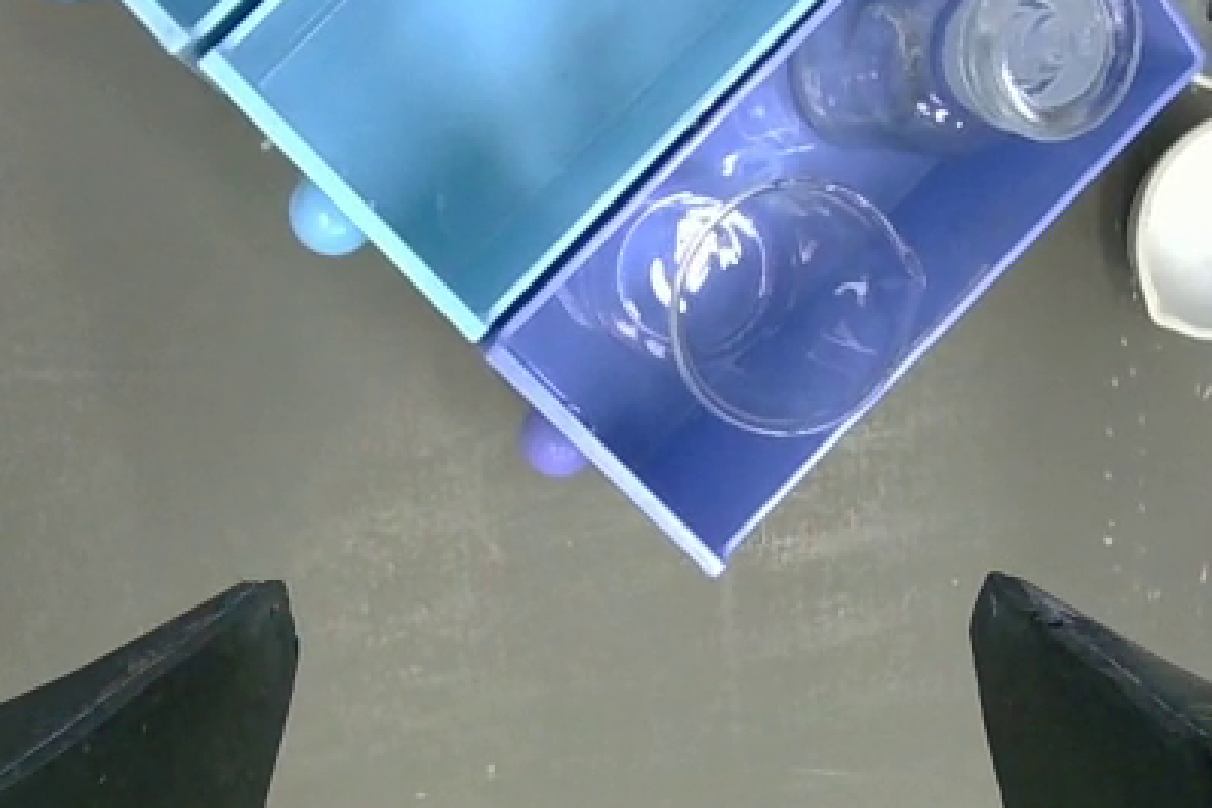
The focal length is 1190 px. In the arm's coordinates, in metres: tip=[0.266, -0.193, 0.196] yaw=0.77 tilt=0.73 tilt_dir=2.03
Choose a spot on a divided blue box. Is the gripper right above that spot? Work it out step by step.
Divided blue box: pixel (606, 4)
Where the gripper would land: (457, 413)
Error right in the image ≈ 0.039 m
Error up in the image ≈ 0.105 m
Image right, in the arm's axes = (cos(yaw), sin(yaw)) = (cos(0.77), sin(0.77)) = (0.718, 0.696)
Image up, in the arm's axes = (-sin(yaw), cos(yaw)) = (-0.696, 0.718)
Move = error right × image right + error up × image up = 0.039 × (0.718, 0.696) + 0.105 × (-0.696, 0.718) = (-0.045, 0.103) m
New position = tip + move = (0.266, -0.193) + (-0.045, 0.103) = (0.221, -0.090) m
Distance to move = √((-0.045)² + 0.103²) = 0.112 m
Lined up (within 0.02 m)? 0.112 ≥ 0.02, so no
